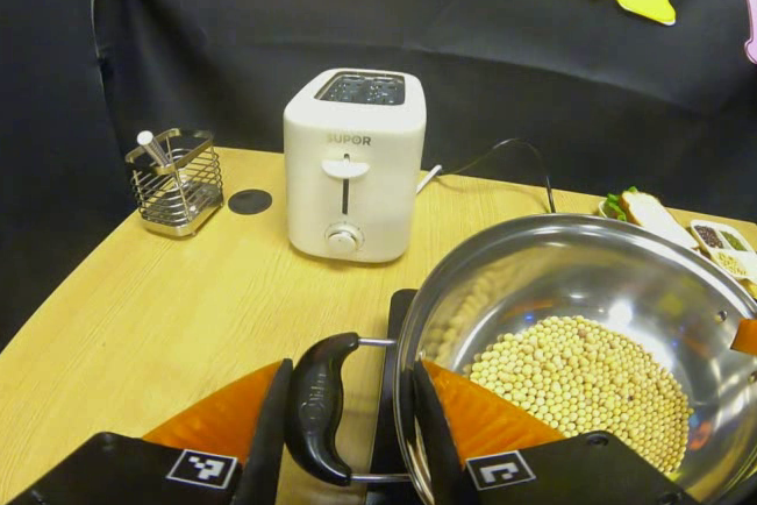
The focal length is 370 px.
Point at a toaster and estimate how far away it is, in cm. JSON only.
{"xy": [358, 114], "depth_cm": 27.7}
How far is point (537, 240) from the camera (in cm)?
21.8
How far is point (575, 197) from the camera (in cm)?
51.9
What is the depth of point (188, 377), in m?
0.216
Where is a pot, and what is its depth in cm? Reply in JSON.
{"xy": [549, 265], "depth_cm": 22.9}
